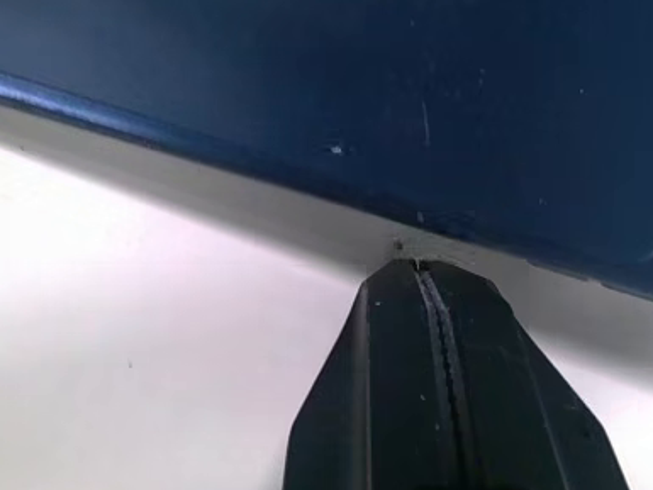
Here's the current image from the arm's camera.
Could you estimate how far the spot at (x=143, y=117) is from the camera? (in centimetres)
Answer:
8.3
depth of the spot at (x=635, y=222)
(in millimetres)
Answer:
92
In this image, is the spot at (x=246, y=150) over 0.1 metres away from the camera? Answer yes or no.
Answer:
no
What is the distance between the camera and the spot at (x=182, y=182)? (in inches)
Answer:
3.8
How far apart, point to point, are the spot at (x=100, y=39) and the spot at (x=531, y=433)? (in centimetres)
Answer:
6.6
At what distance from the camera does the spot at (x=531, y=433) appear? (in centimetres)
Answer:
6.1
